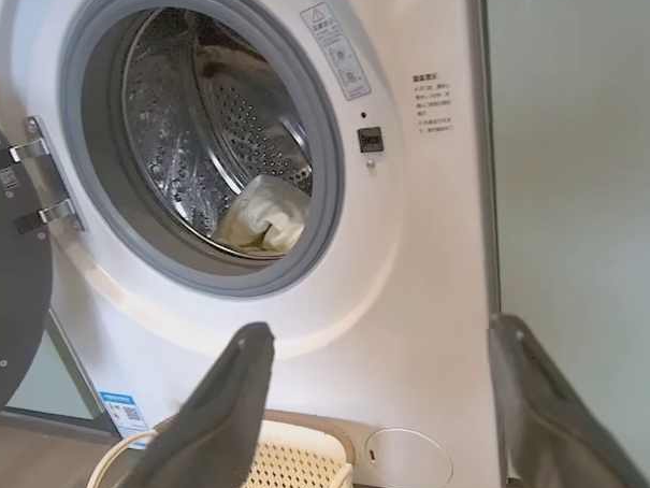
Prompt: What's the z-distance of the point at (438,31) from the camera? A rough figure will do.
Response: Roughly 39 cm.

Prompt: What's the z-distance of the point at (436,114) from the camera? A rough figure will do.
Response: Roughly 42 cm.

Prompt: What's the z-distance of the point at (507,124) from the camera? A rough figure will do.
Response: Roughly 41 cm.

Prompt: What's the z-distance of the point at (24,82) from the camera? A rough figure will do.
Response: Roughly 60 cm.

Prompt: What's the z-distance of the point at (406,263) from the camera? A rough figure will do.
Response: Roughly 50 cm.

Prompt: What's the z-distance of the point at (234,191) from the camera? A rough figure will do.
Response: Roughly 92 cm.

